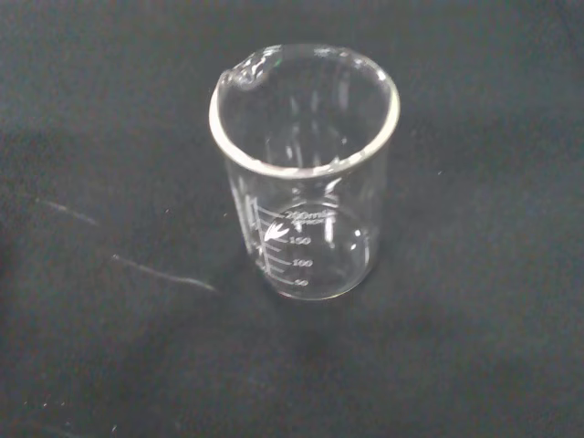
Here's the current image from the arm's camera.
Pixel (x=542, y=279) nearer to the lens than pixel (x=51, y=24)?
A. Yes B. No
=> A.
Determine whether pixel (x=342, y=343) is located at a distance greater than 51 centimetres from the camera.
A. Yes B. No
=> B.
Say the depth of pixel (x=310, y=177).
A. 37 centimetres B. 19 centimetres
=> B.
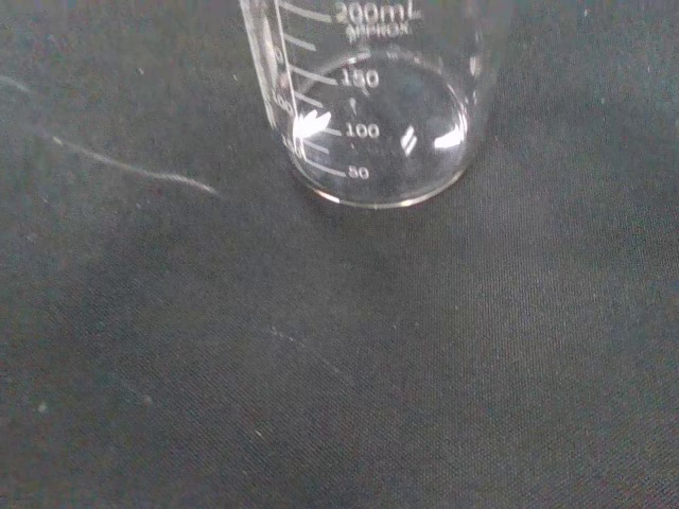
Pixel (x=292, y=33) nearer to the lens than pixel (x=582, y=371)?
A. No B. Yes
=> B.
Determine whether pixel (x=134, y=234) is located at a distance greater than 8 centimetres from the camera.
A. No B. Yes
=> B.
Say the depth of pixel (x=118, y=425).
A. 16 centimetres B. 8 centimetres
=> A.
